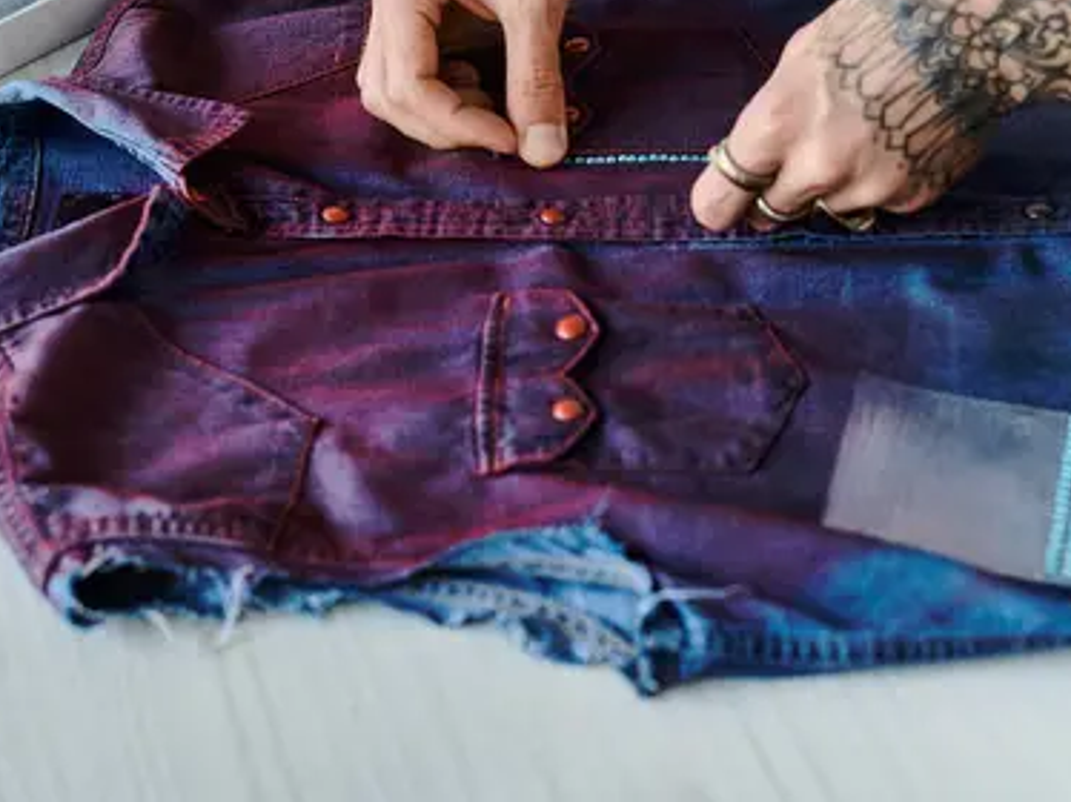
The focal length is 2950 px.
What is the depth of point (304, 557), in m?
1.071
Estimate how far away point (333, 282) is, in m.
1.144
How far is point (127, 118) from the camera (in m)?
1.163
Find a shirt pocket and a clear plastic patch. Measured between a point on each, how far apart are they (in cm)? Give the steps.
Shirt pocket: at (628, 388), depth ≈ 111.5 cm
Clear plastic patch: at (1055, 494), depth ≈ 110.3 cm
Offset in the image plane ≈ 16.4 cm
Depth offset = 111.5 − 110.3 = 1.2 cm
Distance = √(offset in the image plane² + depth offset²) = √(16.4² + 1.2²) = 16.4 cm
